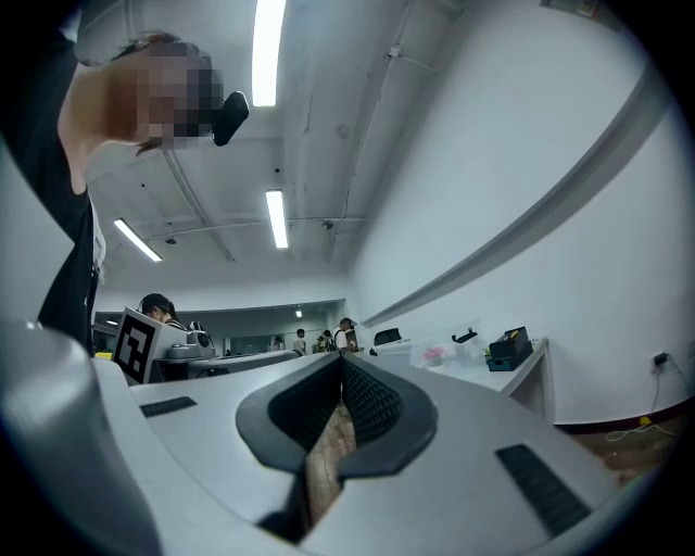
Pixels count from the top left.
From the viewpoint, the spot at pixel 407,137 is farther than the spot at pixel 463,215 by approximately 0.41 m.
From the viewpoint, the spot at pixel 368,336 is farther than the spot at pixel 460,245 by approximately 2.41 m.
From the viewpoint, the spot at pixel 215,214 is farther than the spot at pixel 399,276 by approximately 0.44 m.
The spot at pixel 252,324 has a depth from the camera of 4.60 m.
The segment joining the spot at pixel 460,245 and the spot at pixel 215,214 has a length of 3.69 m.
